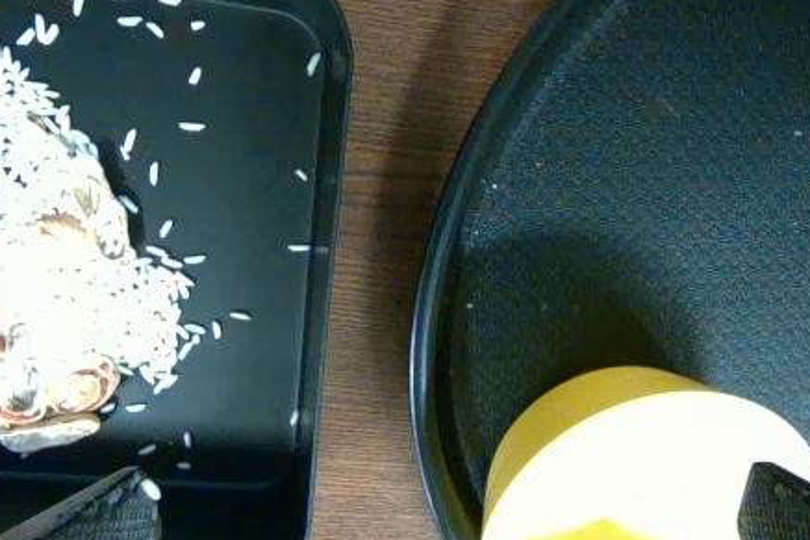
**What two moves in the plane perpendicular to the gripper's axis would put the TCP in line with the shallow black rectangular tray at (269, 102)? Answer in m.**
It's 0.057 meters left and 0.042 meters up.

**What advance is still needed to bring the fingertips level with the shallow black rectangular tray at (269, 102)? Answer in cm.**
It's 12.3 centimeters.

